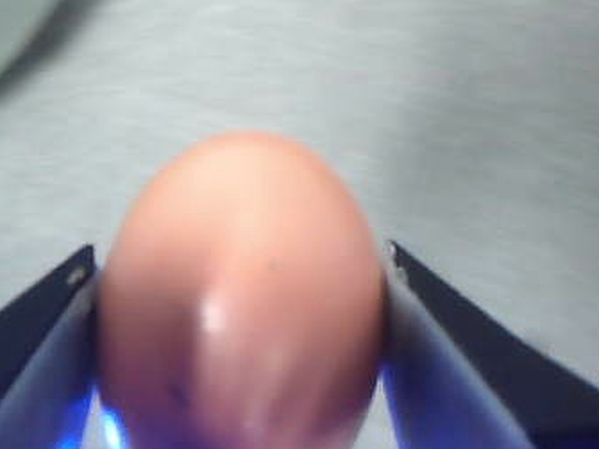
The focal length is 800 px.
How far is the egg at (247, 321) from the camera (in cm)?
11.7
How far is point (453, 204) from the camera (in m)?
0.305
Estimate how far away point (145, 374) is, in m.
0.088
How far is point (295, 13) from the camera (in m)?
0.328
